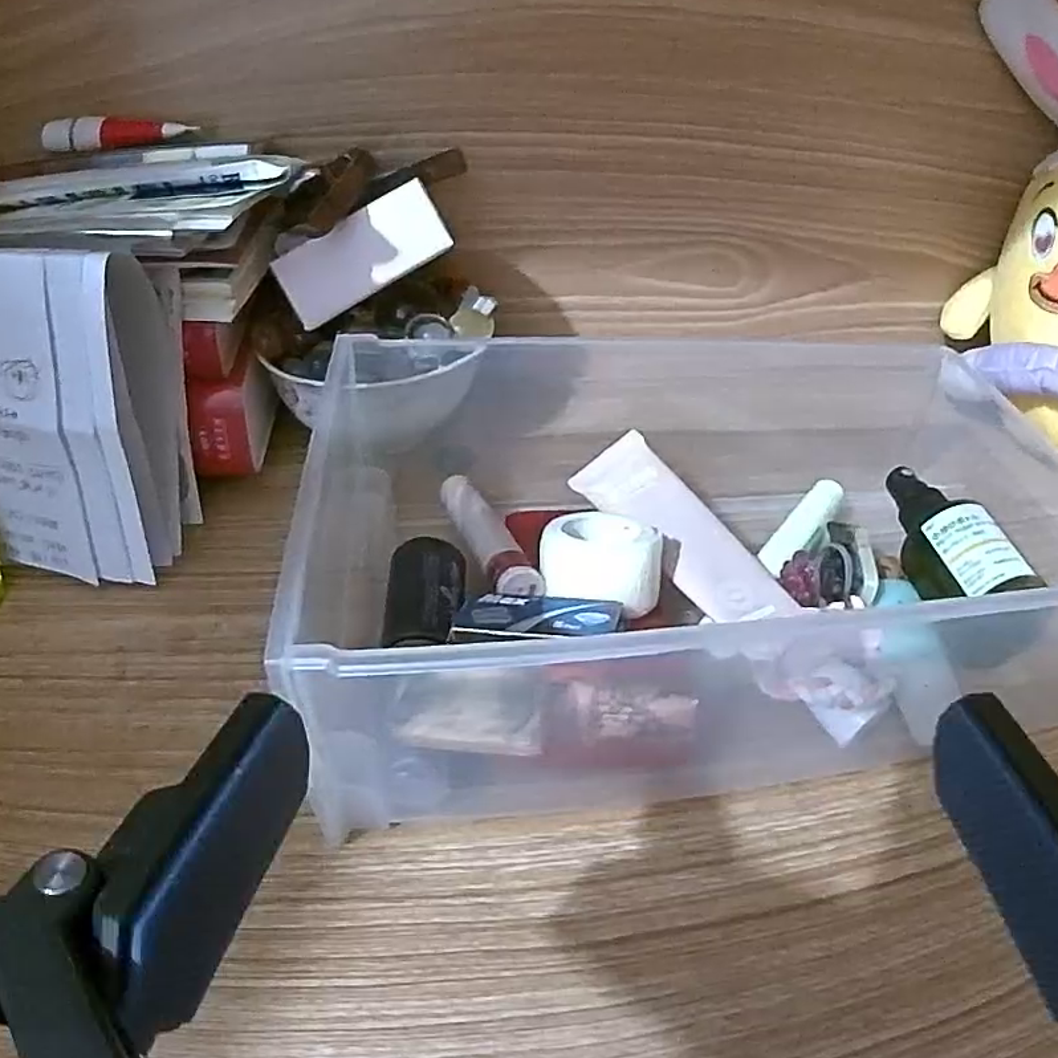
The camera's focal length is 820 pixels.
1. After turning this image a quarter turn clockwise, is the white tape roll above or below the dark green bottle at <956, 550>?
above
2. Would moving the dark green bottle at <956, 550> leftward in the camera view bring it horizontally closer to the white tape roll?
yes
